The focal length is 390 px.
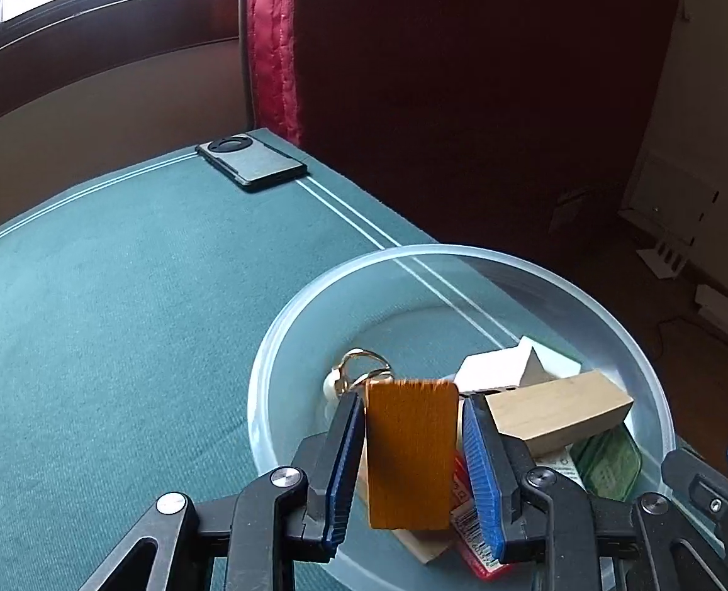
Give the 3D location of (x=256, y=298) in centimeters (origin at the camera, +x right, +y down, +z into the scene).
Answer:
(-7.4, 0.2, 25.9)

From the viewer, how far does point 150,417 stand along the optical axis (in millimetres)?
186

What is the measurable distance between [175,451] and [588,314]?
26.2 cm

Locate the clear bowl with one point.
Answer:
(309,329)

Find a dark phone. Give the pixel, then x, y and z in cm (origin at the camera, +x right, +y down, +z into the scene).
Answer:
[252,163], at (-12.6, -14.6, 40.3)

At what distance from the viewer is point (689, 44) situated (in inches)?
38.14

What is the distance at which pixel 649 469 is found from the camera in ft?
0.50

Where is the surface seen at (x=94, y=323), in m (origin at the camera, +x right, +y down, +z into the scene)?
(-0.196, 0.019, 0.230)

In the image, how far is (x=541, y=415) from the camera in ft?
0.46

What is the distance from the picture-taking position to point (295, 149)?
456 mm

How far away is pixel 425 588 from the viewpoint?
0.13 meters

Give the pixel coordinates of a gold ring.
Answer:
(362,364)

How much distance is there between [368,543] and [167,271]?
0.777 feet

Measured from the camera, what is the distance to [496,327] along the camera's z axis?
25.2cm

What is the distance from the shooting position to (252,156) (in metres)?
0.42

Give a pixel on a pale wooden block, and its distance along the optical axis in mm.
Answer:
(557,411), 142 mm

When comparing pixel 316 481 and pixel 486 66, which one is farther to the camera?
pixel 486 66

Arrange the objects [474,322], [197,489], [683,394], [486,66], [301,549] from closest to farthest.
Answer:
1. [301,549]
2. [197,489]
3. [474,322]
4. [486,66]
5. [683,394]

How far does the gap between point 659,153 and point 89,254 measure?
2058mm

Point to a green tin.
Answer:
[608, 458]

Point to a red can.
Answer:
[476, 543]

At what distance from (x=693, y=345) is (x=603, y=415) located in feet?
5.05

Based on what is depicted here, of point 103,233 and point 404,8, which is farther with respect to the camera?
point 404,8
